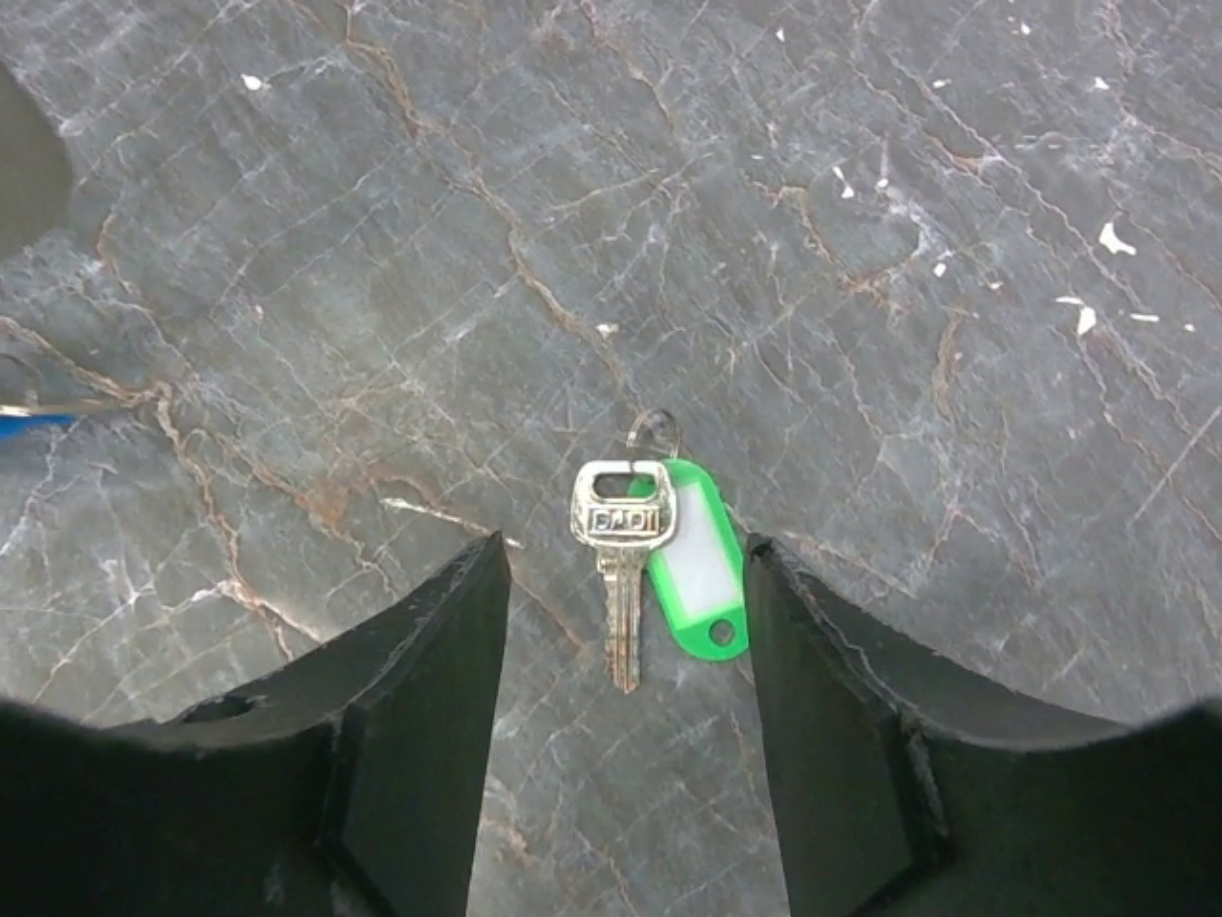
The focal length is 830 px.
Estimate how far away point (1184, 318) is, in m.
0.222
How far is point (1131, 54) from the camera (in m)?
0.232
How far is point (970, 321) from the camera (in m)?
0.214
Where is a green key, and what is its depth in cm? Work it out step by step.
Pixel: (695, 564)
Edge pixels: (688, 461), (701, 658)
Size in the image = sqrt((701 - 688)**2 + (658 - 461)**2) = 197 px
Real size ~ 4.6 cm
Distance = focal length * real size / size in the image = 830 * 4.6 / 197 = 19.4 cm
